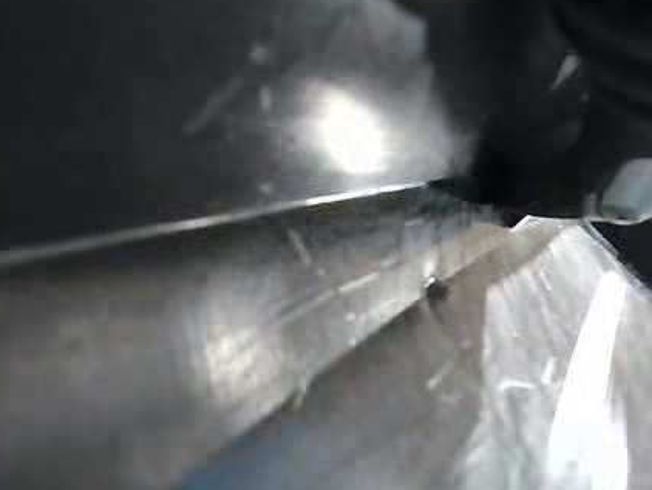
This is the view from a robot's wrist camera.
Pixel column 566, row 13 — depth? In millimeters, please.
roughly 61 mm
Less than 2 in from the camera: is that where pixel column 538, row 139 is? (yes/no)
no
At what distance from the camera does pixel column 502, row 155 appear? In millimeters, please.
roughly 89 mm
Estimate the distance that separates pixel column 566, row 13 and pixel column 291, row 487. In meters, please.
roughly 0.083 m
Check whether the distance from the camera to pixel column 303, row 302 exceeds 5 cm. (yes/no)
yes
